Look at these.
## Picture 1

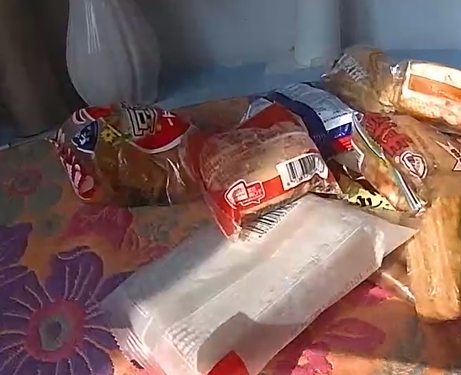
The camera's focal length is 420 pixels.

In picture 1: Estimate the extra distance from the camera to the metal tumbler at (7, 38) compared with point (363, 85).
Seen from the camera, the metal tumbler at (7, 38) lies further off than point (363, 85) by about 2.1in.
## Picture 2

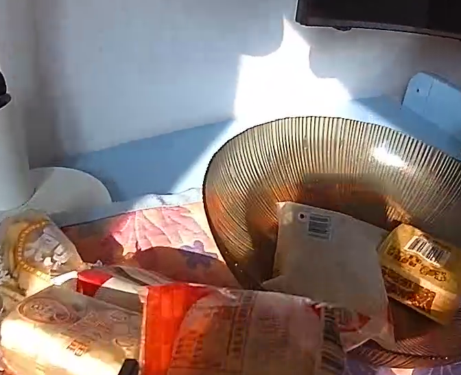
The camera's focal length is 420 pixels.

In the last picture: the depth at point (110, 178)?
The distance between the lens and point (110, 178) is 17.4in.
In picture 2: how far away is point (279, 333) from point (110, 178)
The straight-line distance between point (110, 178) and point (279, 333) is 14.7in.
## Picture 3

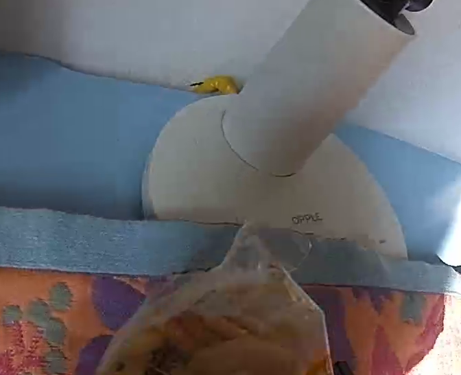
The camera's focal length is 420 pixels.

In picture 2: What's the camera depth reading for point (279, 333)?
The z-distance from the camera to point (279, 333) is 3.8in.
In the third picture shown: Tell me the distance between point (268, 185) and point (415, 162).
The real-world distance between point (268, 185) and point (415, 162) is approximately 8.1in.
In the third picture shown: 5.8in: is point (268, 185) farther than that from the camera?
Yes
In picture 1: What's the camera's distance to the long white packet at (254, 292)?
The range from the camera to the long white packet at (254, 292) is 6.9in.
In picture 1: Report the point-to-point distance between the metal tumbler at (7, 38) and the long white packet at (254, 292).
Straight-line distance, the metal tumbler at (7, 38) to the long white packet at (254, 292): 13.7in.
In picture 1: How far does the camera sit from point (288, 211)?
The depth at point (288, 211) is 8.7in.
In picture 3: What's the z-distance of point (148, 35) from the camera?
The depth of point (148, 35) is 9.2in.
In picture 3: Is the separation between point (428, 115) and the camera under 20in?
Yes
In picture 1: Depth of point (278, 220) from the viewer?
Relative to the camera, point (278, 220) sits at a depth of 8.5in.
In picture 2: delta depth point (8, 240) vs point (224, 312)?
Behind point (224, 312), at a greater camera distance, sits point (8, 240), by 6.1in.
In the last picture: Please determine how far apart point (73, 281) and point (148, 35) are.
distance from point (73, 281) to point (148, 35) is roughly 6.1in
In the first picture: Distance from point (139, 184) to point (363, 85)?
In the real scene, point (363, 85) and point (139, 184) are separated by 6.9in, point to point.
